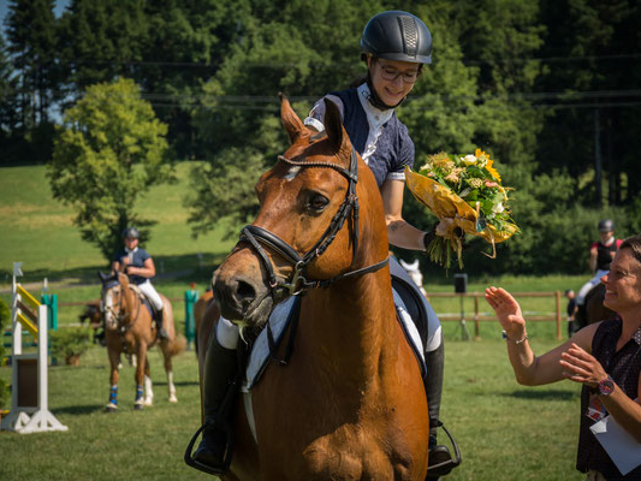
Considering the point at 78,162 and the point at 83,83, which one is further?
the point at 83,83

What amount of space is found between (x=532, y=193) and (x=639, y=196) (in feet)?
23.8

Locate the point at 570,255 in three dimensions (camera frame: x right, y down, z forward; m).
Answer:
(14.56, 0.88, 43.44)

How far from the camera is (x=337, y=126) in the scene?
3259 mm

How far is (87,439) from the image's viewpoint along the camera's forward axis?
10646mm

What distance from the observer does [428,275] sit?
44131 millimetres

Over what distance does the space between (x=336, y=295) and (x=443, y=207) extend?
1.01 meters

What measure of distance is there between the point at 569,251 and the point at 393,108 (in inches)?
1632

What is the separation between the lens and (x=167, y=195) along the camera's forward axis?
65467 mm

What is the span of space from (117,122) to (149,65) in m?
18.3

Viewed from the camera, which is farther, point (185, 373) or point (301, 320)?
point (185, 373)

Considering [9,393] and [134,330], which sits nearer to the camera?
[9,393]

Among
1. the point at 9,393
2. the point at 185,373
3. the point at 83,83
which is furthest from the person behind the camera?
the point at 83,83

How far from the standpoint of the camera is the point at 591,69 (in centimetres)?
4983

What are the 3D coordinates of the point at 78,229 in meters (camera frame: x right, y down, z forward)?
(-17.79, -0.84, 55.65)

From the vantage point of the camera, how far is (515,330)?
11.7ft

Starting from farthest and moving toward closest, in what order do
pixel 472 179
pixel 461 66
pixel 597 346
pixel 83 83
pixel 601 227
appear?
pixel 83 83 > pixel 461 66 > pixel 601 227 > pixel 472 179 > pixel 597 346

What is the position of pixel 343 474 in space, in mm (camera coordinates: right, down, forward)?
(105, 1072, 3440)

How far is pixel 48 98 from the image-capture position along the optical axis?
6618cm

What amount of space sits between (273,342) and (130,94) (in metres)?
53.3

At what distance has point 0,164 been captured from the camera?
5744 cm

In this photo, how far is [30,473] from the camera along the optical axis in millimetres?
8599

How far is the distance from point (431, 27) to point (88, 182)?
82.7 feet
